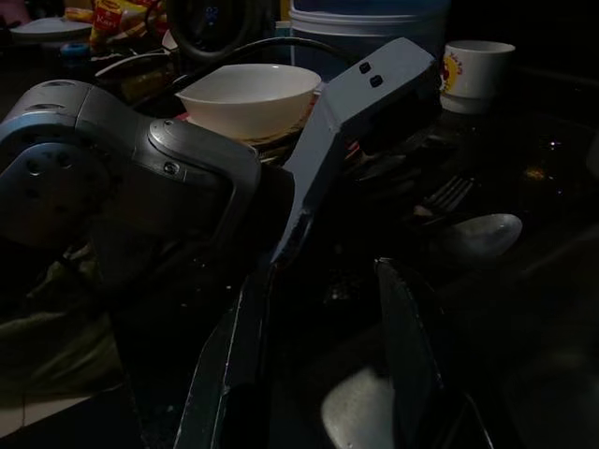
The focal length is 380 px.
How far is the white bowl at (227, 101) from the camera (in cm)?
37.7
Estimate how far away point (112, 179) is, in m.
0.163
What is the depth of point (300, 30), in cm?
53.8
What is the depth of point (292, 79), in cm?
44.5
